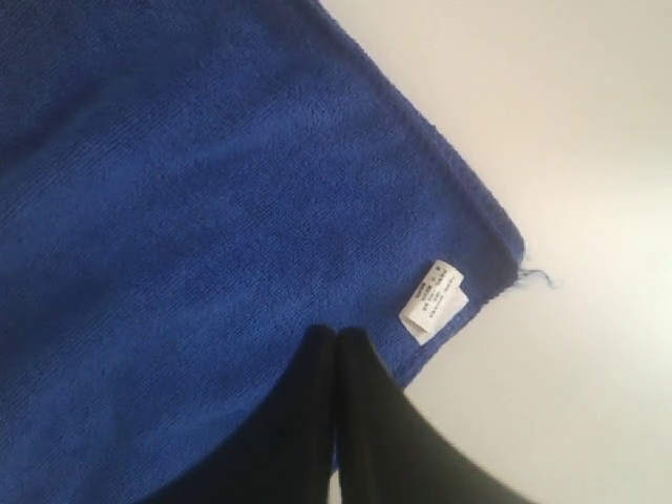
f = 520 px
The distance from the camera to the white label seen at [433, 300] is 198 mm.
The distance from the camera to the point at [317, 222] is 175 mm.
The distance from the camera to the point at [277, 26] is 169 mm.
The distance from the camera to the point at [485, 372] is 206 mm.
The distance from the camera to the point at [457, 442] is 203 mm.
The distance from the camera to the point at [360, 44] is 188 mm.
